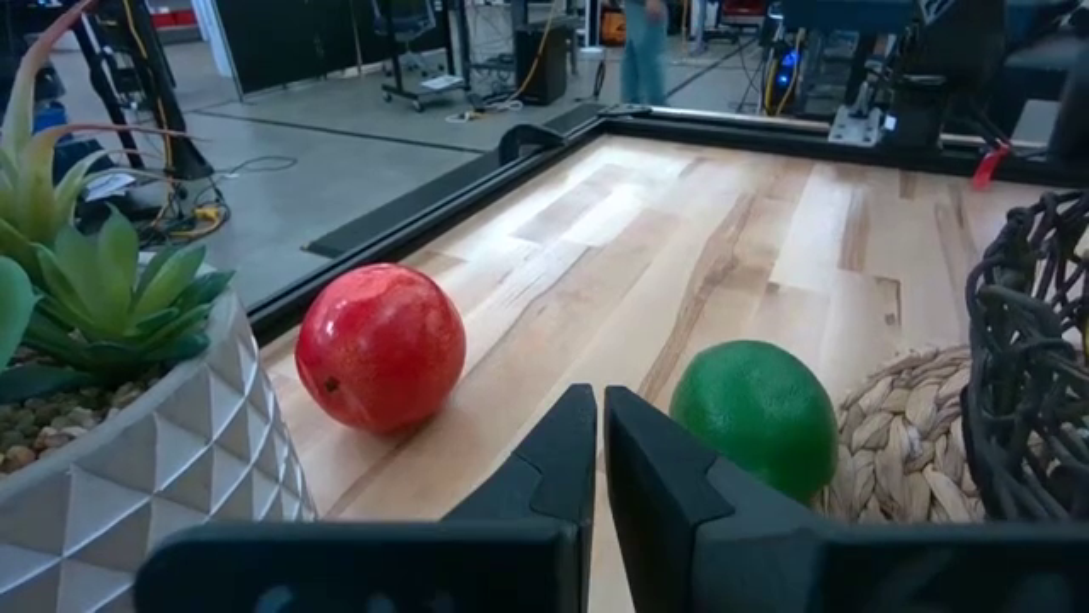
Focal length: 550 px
Would a ruler show the apple as wider than 0.032 m? Write 1 for yes and 0 for no.
=> 1
Out of the lime and the apple, which one is the farther away?
=> the apple
Compute the norm of the vector from the plant pot at column 128, row 450 to the lime at column 754, row 419. (in m)
=> around 0.197 m
